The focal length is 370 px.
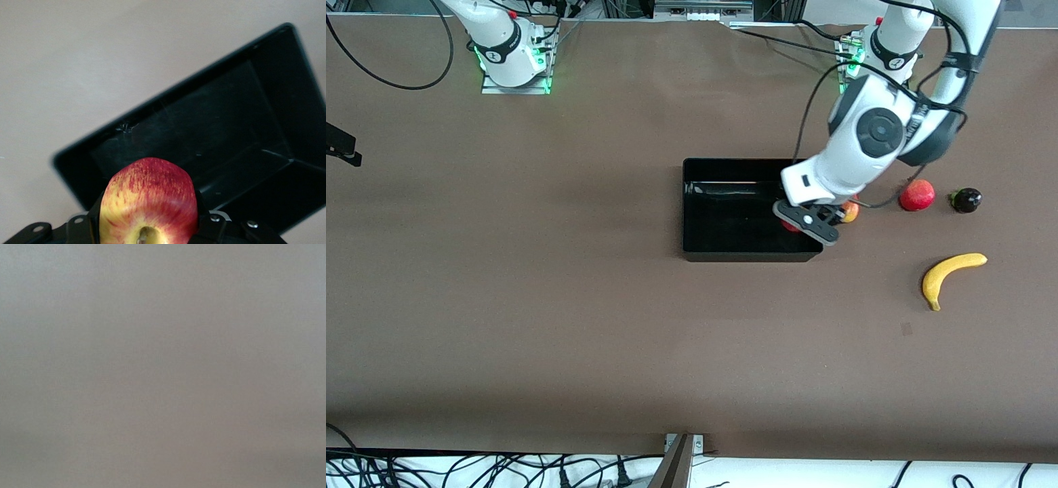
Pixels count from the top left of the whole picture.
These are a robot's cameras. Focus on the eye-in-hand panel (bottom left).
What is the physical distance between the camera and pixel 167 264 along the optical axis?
53.9cm

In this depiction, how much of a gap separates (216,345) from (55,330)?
238mm

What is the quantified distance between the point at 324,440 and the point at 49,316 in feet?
1.487

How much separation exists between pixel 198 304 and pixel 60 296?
7.86 inches

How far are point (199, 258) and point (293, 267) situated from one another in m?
0.135

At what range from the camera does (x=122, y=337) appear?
0.557m

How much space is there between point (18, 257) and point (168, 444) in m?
0.349

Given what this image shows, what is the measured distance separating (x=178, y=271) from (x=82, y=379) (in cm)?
21.3

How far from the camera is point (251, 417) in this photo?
1.830ft

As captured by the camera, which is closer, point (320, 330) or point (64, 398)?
point (320, 330)

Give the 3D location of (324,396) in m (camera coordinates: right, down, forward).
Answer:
(0.244, 0.046, 0.545)

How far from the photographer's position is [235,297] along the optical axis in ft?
1.762

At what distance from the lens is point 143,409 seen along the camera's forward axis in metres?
0.568

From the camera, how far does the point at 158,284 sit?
0.543m

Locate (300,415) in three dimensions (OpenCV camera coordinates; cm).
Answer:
(20.9, 7.5, 55.1)

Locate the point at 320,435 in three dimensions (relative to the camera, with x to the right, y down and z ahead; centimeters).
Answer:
(24.2, 10.7, 55.3)

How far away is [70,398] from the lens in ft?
1.886

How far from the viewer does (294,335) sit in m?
0.537

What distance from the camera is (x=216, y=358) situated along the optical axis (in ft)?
1.806
